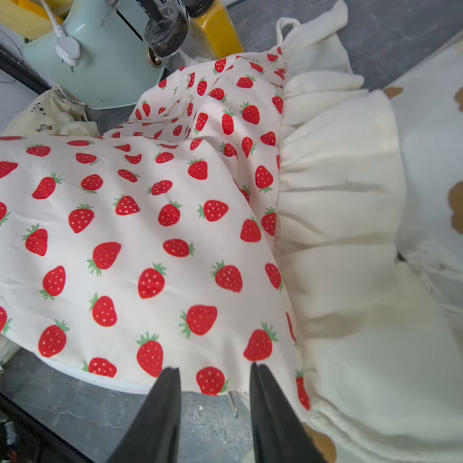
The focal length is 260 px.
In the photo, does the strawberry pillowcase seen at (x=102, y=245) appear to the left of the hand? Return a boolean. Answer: true
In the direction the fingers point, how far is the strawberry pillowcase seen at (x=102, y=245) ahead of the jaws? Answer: About 0.093 metres.
